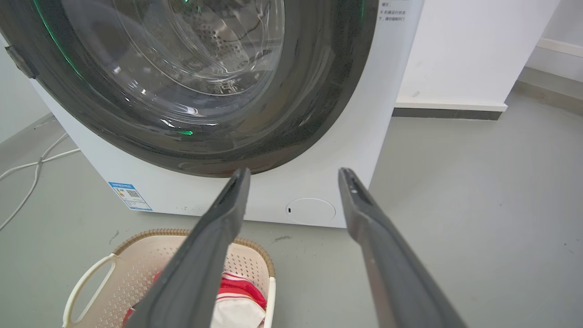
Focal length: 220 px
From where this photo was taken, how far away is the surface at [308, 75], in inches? 11
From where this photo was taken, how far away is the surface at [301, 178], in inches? 18
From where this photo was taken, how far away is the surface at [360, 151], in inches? 15
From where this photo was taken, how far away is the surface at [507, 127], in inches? 34
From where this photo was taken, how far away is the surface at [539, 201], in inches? 24
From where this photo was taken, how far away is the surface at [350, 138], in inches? 15
